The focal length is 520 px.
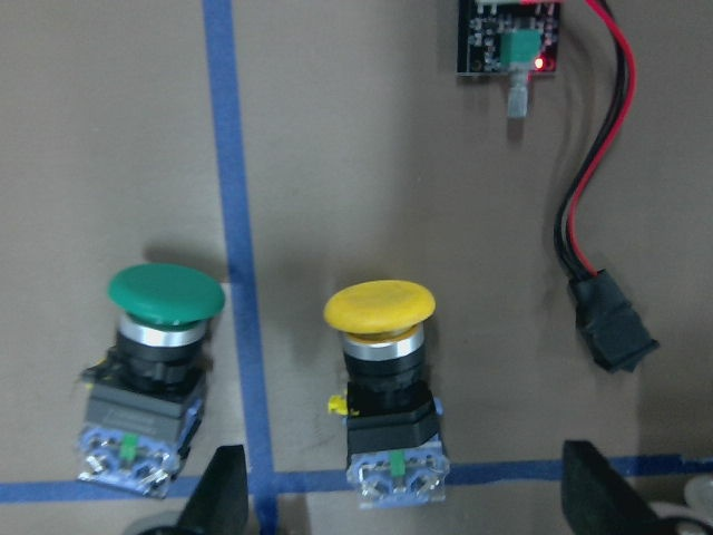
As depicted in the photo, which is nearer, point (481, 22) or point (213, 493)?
point (213, 493)

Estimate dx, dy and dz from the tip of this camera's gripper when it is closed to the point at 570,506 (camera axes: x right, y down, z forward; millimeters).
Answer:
(45, 7, -21)

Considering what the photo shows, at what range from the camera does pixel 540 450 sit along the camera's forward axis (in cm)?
21.7

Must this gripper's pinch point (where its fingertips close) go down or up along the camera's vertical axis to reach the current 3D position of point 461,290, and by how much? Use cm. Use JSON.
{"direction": "up", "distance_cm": 4.9}

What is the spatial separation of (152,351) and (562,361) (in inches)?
6.12

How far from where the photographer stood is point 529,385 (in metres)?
0.21

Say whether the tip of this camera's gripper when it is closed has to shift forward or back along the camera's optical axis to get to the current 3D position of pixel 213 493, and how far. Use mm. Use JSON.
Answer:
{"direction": "back", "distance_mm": 41}

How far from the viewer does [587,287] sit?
0.19 m

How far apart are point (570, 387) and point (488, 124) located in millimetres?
111

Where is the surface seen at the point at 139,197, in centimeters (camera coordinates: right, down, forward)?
(-8.2, -2.7, 19.3)

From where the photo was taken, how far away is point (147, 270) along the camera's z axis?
18.4 centimetres

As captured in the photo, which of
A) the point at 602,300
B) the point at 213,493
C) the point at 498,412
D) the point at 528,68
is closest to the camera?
the point at 213,493

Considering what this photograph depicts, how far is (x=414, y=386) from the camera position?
0.19m

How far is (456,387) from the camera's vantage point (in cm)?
21.1

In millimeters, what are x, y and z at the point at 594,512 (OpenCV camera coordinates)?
(56, 58, 124)

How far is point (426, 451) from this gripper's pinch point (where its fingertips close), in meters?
0.03

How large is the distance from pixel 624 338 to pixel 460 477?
88 mm

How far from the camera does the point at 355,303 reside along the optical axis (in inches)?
6.97

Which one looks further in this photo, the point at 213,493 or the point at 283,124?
the point at 283,124

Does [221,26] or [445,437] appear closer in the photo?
[221,26]

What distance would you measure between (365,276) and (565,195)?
8.1 cm

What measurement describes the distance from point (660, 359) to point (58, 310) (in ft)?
0.79

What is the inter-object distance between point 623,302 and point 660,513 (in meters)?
0.10

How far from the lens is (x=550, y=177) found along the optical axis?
0.19 meters

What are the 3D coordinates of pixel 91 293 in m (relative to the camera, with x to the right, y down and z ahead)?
(-0.104, 0.009, 0.201)

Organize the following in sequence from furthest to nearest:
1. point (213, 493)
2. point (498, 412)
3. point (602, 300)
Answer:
point (498, 412), point (602, 300), point (213, 493)

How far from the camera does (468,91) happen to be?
0.19 m
